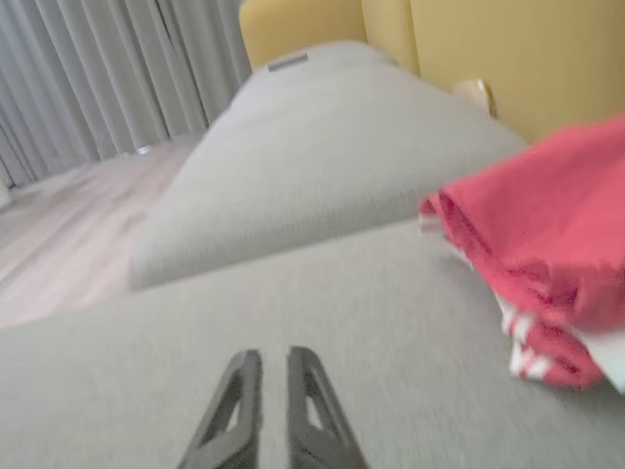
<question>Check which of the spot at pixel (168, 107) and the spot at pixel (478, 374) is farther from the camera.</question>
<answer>The spot at pixel (168, 107)</answer>
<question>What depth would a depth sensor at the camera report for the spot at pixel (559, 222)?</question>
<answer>259 mm</answer>
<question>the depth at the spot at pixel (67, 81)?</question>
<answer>3698 mm</answer>
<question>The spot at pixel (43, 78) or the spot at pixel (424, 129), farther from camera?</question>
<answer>The spot at pixel (43, 78)</answer>
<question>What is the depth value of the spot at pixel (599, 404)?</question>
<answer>204 mm</answer>
